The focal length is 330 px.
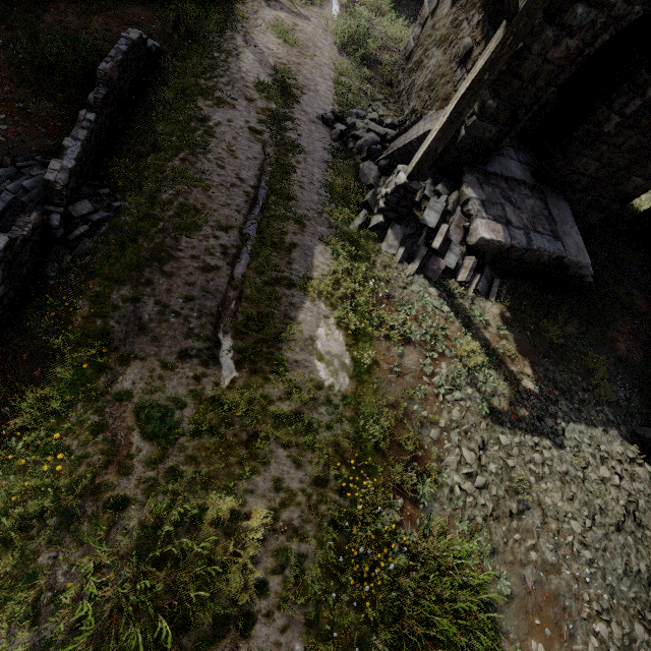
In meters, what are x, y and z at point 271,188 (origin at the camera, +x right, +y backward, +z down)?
(-1.14, -6.85, -2.88)

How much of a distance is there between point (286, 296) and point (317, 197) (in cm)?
279

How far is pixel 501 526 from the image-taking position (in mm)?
5172

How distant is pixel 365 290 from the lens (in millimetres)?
6461

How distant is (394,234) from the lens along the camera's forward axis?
7418 millimetres

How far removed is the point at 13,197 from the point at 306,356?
4.88 meters

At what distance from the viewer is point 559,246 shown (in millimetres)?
8102

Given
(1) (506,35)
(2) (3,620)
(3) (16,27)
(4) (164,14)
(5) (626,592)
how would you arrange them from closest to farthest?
(2) (3,620), (1) (506,35), (5) (626,592), (3) (16,27), (4) (164,14)

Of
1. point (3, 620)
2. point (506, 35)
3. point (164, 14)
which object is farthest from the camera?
point (164, 14)

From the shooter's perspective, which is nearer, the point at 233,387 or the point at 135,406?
the point at 135,406

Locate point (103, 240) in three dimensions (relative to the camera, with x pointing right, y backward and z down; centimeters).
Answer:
(-330, -483, -126)

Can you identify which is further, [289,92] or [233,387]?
[289,92]

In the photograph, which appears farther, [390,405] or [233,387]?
[390,405]

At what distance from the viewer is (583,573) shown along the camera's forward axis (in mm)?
5258

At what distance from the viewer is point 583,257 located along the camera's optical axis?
8203 millimetres

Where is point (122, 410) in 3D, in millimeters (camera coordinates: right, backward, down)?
(-2560, -4105, 1071)

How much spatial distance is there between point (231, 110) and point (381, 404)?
742 cm

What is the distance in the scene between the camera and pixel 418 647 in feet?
12.5

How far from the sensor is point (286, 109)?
27.6ft

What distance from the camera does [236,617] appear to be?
3555 mm

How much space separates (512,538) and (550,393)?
325cm

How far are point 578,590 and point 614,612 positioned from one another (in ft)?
2.36

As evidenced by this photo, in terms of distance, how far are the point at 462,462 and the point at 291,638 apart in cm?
347
